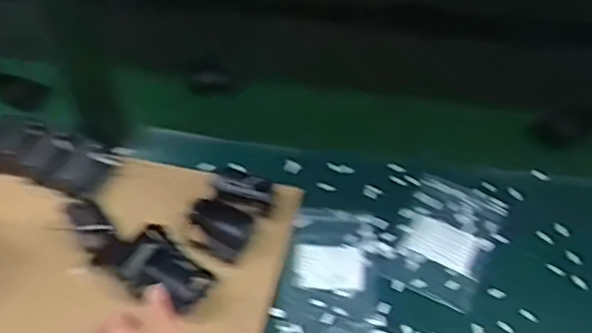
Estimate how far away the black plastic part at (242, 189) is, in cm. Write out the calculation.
Endpoints: (213, 180), (273, 194)
Real size ≈ 7.0 cm
Size in the image = sqrt((273 - 213)^2 + (194 - 180)^2) = 62 px
Focal length ≈ 570 px
Depth = focal length * real size / size in the image = 570 * 7.0 / 62 = 64.4 cm
